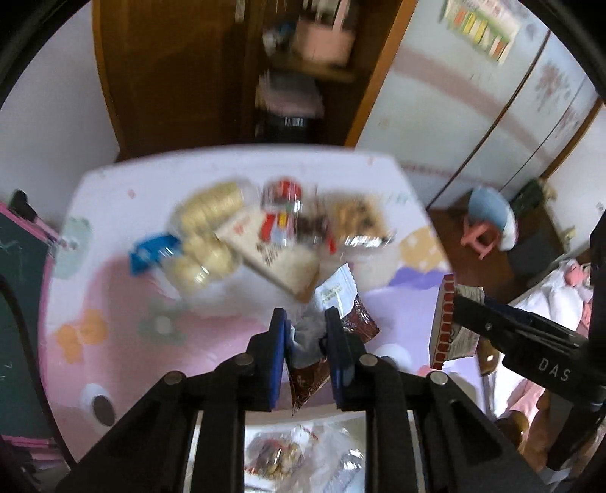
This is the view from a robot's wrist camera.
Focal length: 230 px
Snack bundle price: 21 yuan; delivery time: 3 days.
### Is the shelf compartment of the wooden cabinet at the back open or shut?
Open, with its contents visible

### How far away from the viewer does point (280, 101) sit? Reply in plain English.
Point (280, 101) sits about 33.0 inches away.

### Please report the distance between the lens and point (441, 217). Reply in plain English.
The camera is 55.5 inches from point (441, 217).

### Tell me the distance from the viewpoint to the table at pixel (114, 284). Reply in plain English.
It's roughly 9.1 inches from the lens.

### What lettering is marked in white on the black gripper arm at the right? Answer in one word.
DAS

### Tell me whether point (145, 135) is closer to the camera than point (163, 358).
No

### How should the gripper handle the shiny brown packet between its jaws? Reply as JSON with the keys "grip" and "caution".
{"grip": "gentle but steady", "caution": "avoid squeezing hard enough to crush or tear the packet"}

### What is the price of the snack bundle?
The snack bundle costs 21 yuan.

